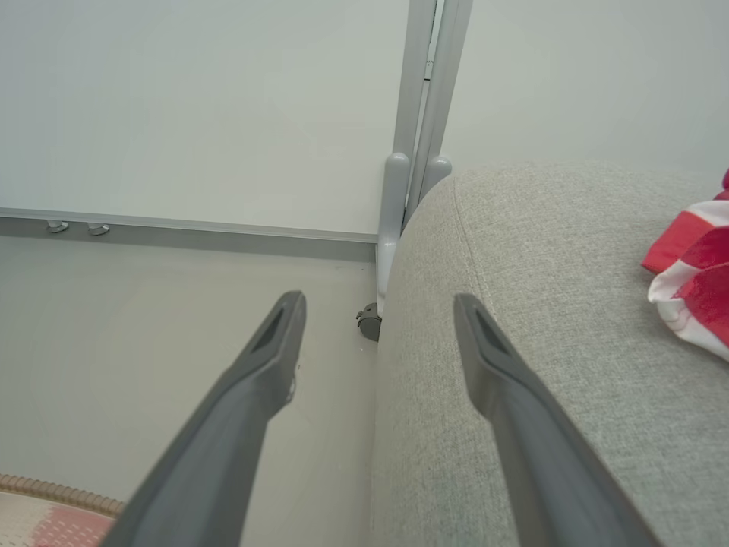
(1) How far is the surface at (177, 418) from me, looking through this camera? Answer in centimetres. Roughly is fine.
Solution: Estimated at 47 cm.
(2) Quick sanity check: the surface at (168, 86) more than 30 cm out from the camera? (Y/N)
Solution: Y
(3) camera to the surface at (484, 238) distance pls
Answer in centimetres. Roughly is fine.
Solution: It's 24 cm away.
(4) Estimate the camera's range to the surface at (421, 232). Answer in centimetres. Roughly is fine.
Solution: The depth is 32 cm.
